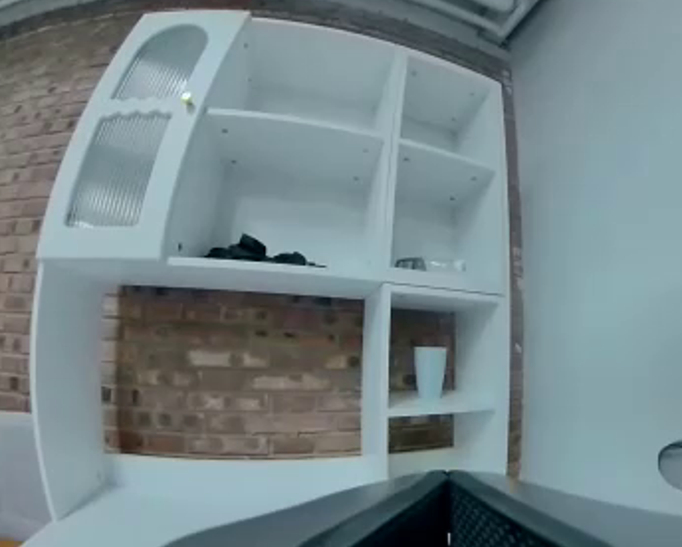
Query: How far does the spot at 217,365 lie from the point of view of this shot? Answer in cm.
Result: 83.0 centimetres
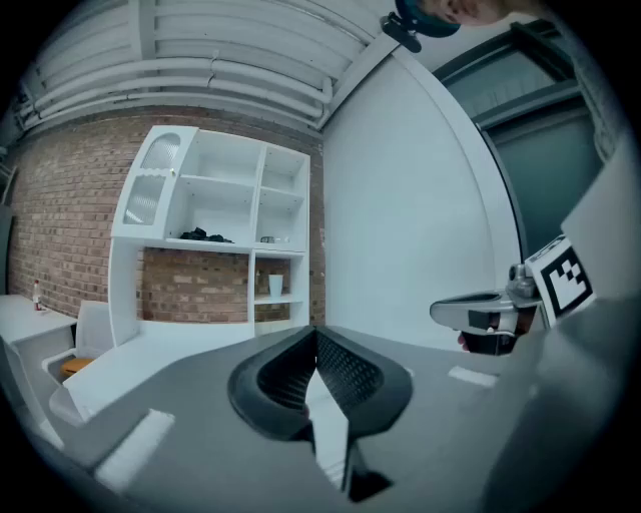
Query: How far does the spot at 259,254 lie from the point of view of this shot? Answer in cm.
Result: 78.1 centimetres
